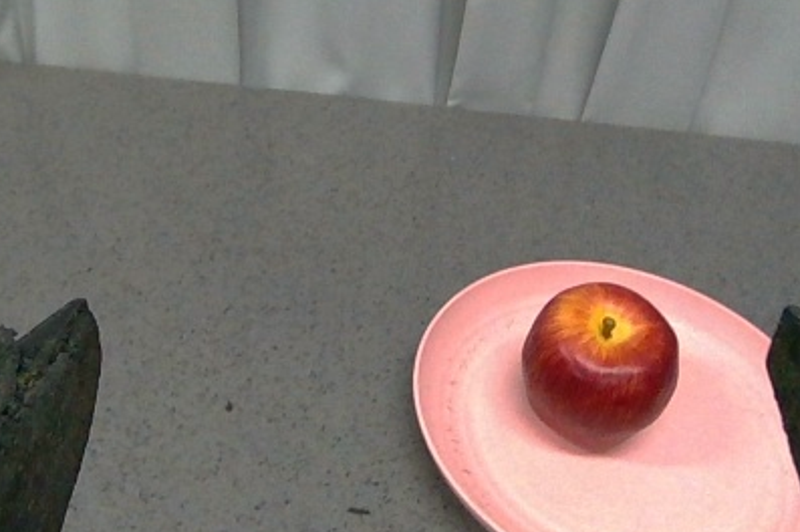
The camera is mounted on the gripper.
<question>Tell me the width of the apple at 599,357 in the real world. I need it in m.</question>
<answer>approximately 0.082 metres</answer>
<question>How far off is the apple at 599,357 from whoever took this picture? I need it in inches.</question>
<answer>approximately 15.6 inches</answer>
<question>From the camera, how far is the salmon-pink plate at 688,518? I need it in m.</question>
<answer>approximately 0.399 metres</answer>
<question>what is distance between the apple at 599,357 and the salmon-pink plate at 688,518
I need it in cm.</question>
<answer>approximately 9.3 centimetres</answer>
